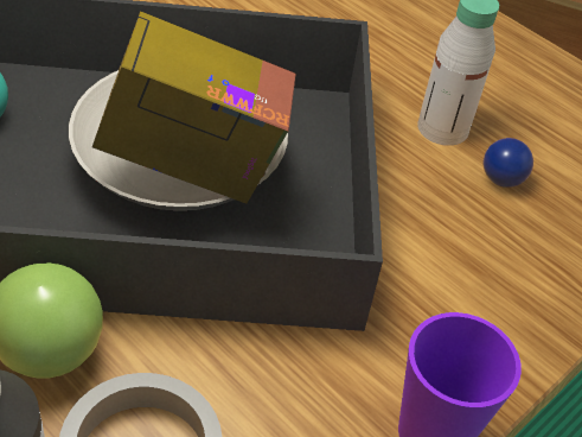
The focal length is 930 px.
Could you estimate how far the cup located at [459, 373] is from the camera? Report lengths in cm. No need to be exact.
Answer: 58
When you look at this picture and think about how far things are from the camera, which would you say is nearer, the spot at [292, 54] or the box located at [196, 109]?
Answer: box located at [196, 109]
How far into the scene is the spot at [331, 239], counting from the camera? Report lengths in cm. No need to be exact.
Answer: 70
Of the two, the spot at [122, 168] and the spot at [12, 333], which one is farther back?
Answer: spot at [122, 168]
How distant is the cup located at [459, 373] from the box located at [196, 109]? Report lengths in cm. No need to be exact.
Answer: 24
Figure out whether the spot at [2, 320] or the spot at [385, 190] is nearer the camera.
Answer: spot at [2, 320]
